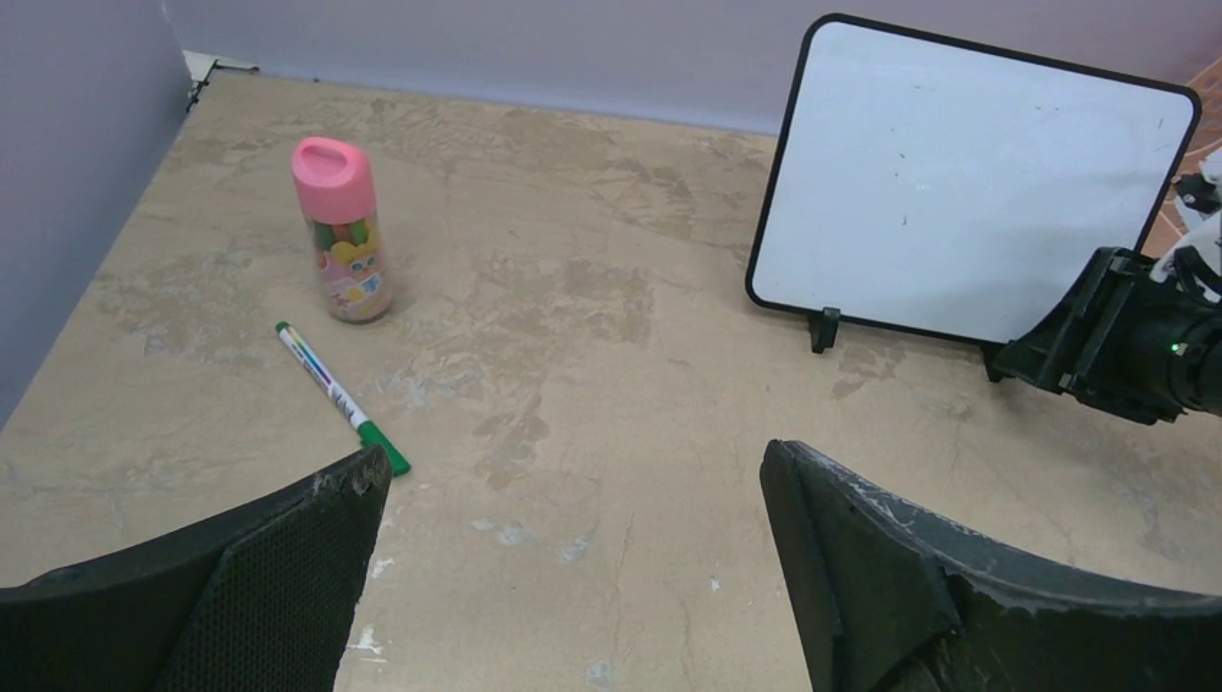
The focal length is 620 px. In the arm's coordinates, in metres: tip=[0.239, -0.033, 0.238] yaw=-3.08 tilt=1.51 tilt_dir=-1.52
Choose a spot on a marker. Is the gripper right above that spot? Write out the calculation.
Marker: at (294, 345)
Spot straight below the gripper: (528, 669)
Gap right in the picture ≈ -0.171 m
Gap up in the picture ≈ 0.184 m
Picture right, in the arm's axes = (cos(yaw), sin(yaw)) = (cos(-3.08), sin(-3.08)) = (-0.998, -0.062)
Picture up, in the arm's axes = (-sin(yaw), cos(yaw)) = (0.062, -0.998)
Move = gap right × picture right + gap up × picture up = -0.171 × (-0.998, -0.062) + 0.184 × (0.062, -0.998) = (0.182, -0.173) m
Target = tip + move = (0.239, -0.033) + (0.182, -0.173) = (0.421, -0.206) m
Length of the move = √(0.182² + (-0.173)²) = 0.251 m
Lined up (within 0.02 m)? 0.251 ≥ 0.02, so no
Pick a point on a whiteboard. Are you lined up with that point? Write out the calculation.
Whiteboard: at (977, 159)
Spot straight below the gripper: (528, 669)
Gap right in the picture ≈ 0.288 m
Gap up in the picture ≈ 0.321 m
Picture right, in the arm's axes = (cos(yaw), sin(yaw)) = (cos(-3.08), sin(-3.08)) = (-0.998, -0.062)
Picture up, in the arm's axes = (-sin(yaw), cos(yaw)) = (0.062, -0.998)
Move = gap right × picture right + gap up × picture up = 0.288 × (-0.998, -0.062) + 0.321 × (0.062, -0.998) = (-0.268, -0.338) m
Target = tip + move = (0.239, -0.033) + (-0.268, -0.338) = (-0.029, -0.371) m
Length of the move = √((-0.268)² + (-0.338)²) = 0.431 m
Lined up (within 0.02 m)? 0.431 ≥ 0.02, so no
